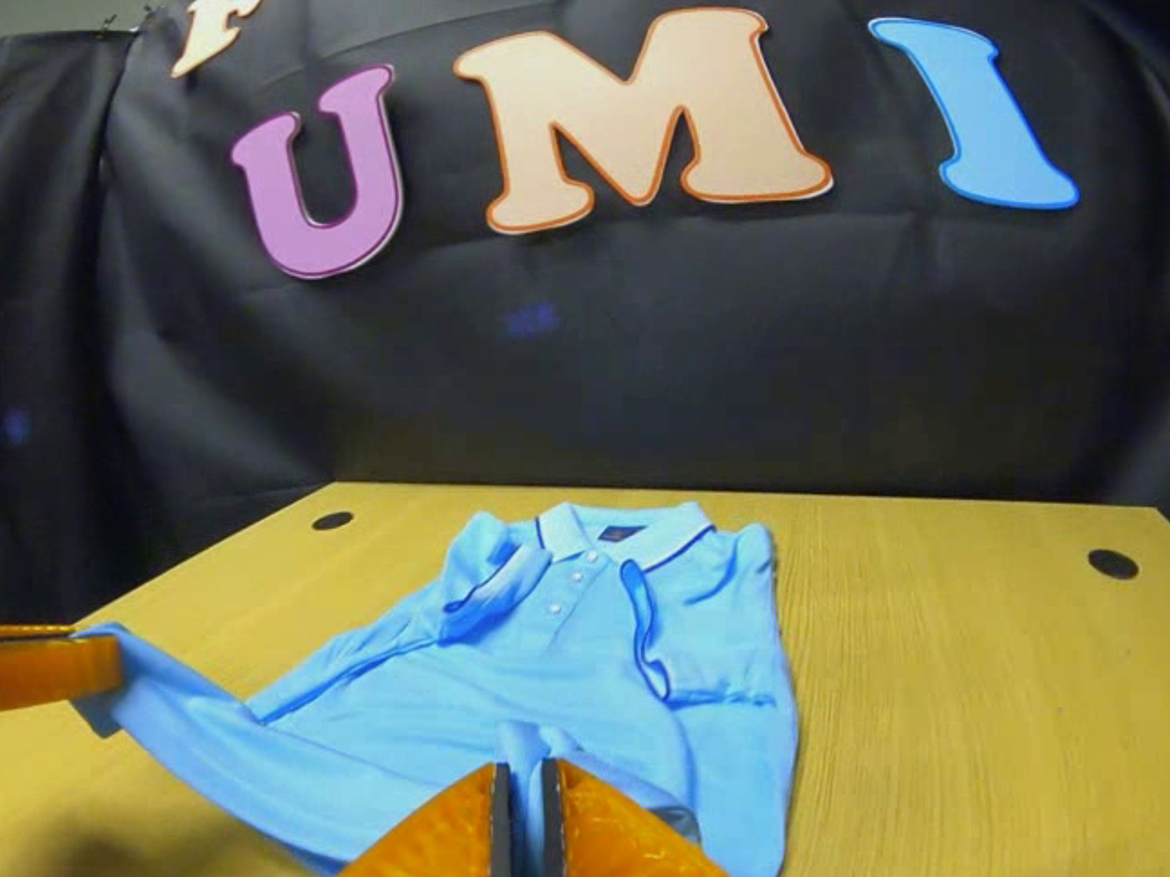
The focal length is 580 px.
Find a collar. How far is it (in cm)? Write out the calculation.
Position in the image: (672, 526)
Endpoints: (539, 536), (699, 534)
Apparent size = sqrt((699 - 539)^2 + (536 - 534)^2) = 160 px
Physical size ≈ 15.1 cm
Depth = focal length * physical size / apparent size = 580 * 15.1 / 160 = 54.7 cm
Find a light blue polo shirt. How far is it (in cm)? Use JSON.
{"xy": [584, 646], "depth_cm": 38.0}
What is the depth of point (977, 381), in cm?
45.0
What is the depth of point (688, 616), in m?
0.392
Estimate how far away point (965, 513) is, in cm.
48.5
